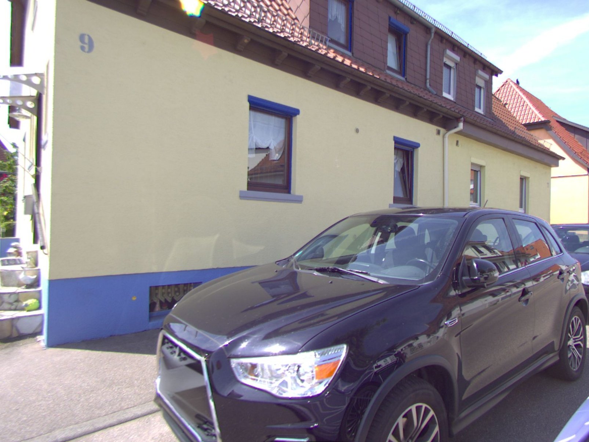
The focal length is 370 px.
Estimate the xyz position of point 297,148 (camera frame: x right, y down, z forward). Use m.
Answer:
(0.05, -1.14, 5.93)

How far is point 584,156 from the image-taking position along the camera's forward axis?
1735cm

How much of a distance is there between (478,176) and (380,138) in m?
4.77

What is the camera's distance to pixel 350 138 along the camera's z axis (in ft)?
21.9

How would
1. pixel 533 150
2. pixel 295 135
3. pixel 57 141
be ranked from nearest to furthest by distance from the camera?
1. pixel 57 141
2. pixel 295 135
3. pixel 533 150

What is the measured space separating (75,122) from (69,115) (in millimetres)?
81

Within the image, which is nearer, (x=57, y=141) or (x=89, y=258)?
(x=57, y=141)

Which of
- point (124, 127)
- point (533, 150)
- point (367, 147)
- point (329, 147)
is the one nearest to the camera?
point (124, 127)

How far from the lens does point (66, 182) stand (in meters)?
3.97

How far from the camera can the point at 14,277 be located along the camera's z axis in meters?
4.53

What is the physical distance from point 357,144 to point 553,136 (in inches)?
677

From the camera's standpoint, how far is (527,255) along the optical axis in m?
3.60

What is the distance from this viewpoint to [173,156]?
4.71 m

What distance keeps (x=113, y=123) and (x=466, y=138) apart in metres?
8.43

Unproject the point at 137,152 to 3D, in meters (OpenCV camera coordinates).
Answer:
(-1.87, -0.79, 4.42)

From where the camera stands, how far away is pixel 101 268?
4194mm

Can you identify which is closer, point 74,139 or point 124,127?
point 74,139

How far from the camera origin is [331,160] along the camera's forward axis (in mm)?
6418

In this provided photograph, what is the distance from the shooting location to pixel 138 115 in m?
4.41

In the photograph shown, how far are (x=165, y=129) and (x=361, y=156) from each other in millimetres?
3674

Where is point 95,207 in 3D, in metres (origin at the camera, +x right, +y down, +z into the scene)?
(-2.21, -0.15, 4.16)

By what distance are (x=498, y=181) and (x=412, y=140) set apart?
4524 mm

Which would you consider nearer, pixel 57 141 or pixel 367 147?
pixel 57 141
